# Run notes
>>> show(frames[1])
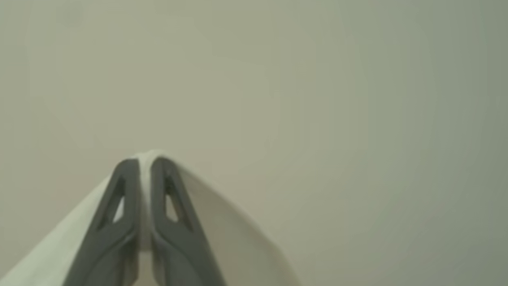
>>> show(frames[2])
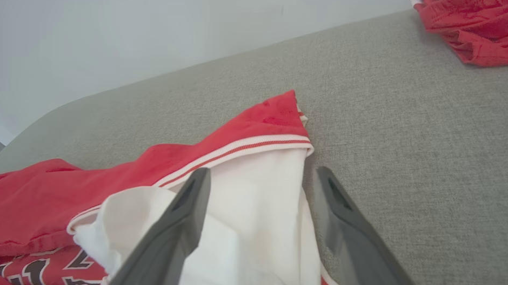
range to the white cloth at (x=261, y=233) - 0.136 m
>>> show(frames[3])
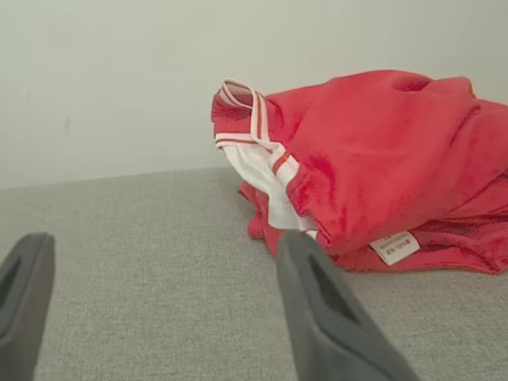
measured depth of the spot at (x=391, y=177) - 0.287 m
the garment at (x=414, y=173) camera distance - 0.286 m
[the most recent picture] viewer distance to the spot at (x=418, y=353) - 0.258 m
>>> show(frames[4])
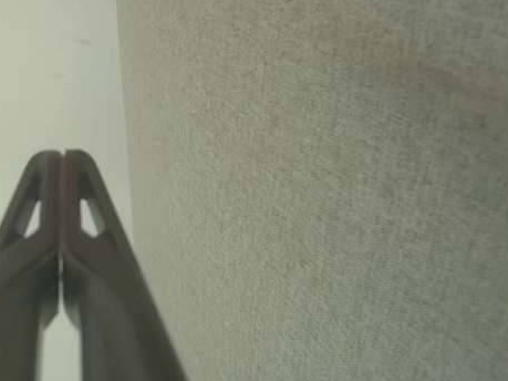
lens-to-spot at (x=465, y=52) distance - 0.118 m
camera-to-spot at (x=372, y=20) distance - 0.135 m
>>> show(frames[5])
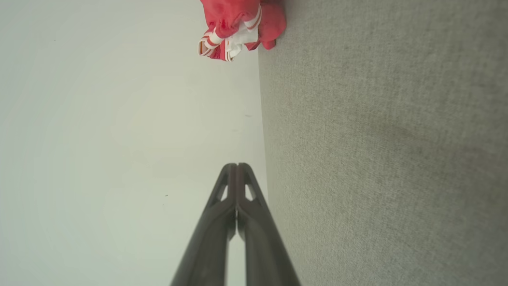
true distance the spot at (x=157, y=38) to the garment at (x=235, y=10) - 0.348 m
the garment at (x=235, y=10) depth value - 0.187 m
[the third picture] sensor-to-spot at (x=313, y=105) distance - 0.365 m
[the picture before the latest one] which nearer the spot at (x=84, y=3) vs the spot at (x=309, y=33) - The spot at (x=309, y=33)
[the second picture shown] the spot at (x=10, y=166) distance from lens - 0.402 m
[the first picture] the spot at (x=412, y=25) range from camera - 0.255 m
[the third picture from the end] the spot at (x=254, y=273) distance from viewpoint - 0.310 m
